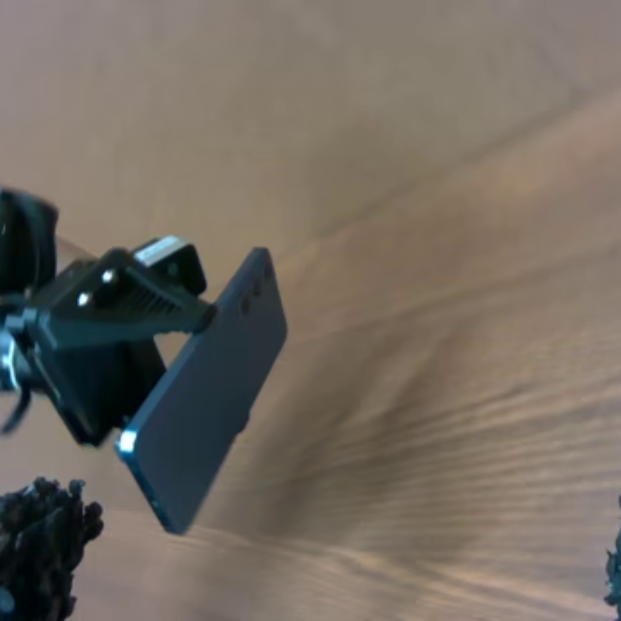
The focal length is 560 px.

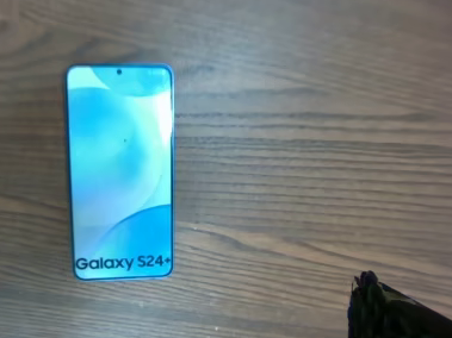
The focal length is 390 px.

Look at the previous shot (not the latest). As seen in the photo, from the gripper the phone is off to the left.
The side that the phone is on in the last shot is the left.
